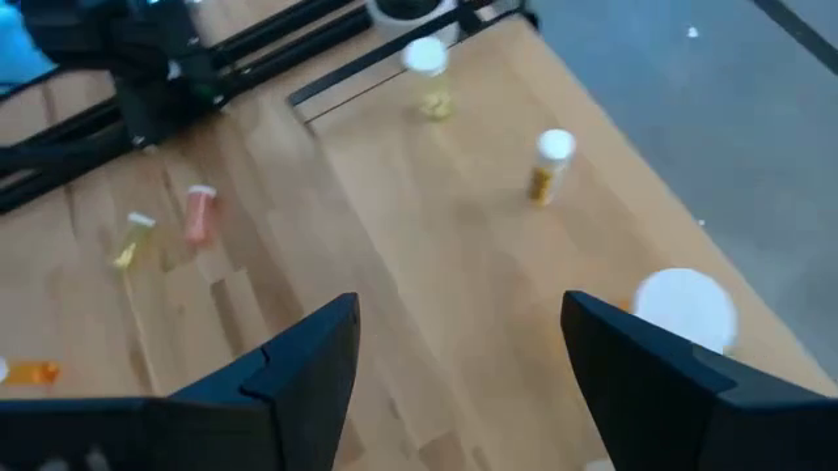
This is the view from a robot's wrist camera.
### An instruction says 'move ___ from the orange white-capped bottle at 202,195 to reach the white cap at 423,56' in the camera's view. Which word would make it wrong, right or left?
left

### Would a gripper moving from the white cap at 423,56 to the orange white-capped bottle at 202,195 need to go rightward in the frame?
no

